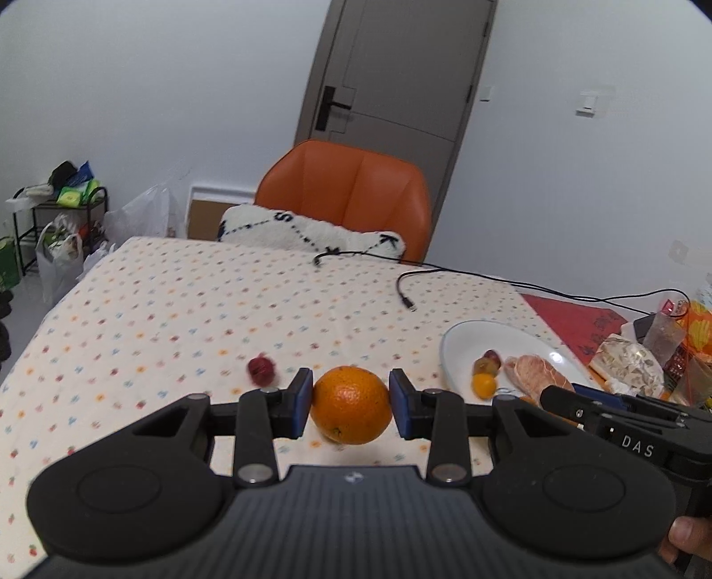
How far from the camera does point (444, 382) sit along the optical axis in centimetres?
32.3

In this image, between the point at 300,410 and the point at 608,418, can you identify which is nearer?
the point at 300,410

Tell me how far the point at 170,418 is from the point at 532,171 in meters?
1.40

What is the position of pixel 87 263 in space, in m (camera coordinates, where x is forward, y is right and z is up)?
(1.068, -1.128, 0.147)

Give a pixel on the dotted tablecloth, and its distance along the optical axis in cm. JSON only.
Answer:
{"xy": [178, 312], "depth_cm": 31.5}

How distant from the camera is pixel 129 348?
0.25 m

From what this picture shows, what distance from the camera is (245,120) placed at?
1.37m

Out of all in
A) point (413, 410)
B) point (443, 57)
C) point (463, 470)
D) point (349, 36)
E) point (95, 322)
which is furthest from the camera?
point (443, 57)

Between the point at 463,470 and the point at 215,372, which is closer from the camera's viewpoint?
the point at 463,470

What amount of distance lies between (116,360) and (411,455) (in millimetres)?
262

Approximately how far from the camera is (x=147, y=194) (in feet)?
4.07

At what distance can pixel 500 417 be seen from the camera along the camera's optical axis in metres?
0.09

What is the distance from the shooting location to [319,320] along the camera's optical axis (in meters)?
0.37

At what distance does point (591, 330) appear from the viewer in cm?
55.2

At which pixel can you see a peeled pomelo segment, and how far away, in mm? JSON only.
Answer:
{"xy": [532, 374], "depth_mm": 218}

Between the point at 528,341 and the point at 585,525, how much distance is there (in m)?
0.38

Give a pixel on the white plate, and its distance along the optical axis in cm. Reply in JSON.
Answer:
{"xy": [463, 343], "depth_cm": 34.6}

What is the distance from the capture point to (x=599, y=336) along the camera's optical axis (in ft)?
1.78

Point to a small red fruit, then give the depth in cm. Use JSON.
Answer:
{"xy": [260, 371], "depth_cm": 25.6}

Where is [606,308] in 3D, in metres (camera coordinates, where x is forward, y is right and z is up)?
(0.736, 0.716, -0.029)

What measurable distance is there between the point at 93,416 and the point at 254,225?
2.115 feet
